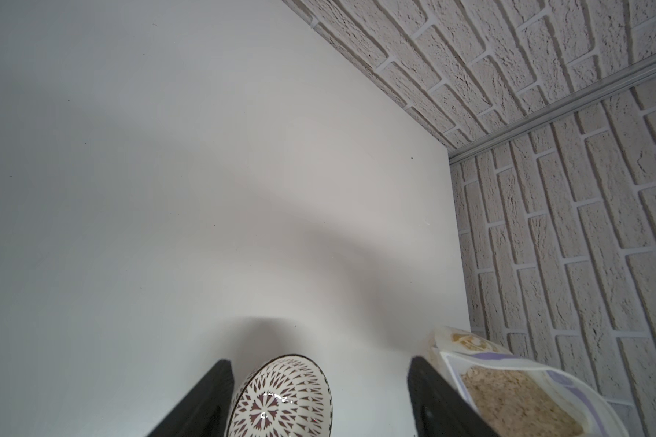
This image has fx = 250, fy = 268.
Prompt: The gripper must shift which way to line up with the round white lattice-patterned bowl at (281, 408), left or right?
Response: Left.

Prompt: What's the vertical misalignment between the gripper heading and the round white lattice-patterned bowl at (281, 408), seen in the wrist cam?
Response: Down by 19.7 cm.

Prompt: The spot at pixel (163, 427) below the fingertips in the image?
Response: Yes.

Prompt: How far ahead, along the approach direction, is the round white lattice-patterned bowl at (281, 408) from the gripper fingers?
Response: 9.1 cm.

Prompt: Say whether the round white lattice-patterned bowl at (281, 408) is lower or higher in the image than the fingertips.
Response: Lower.

